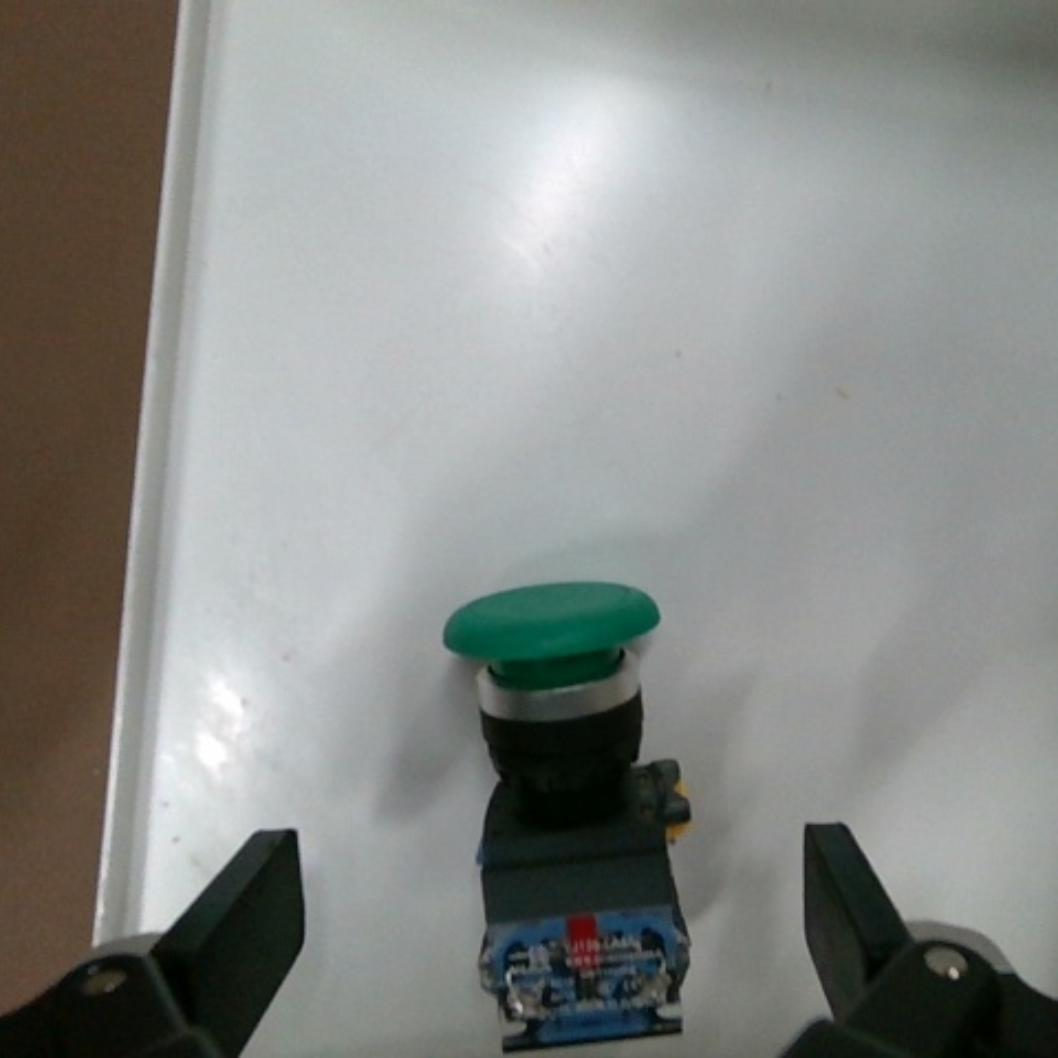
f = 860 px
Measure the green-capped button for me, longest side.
It's about 3.8 centimetres long.

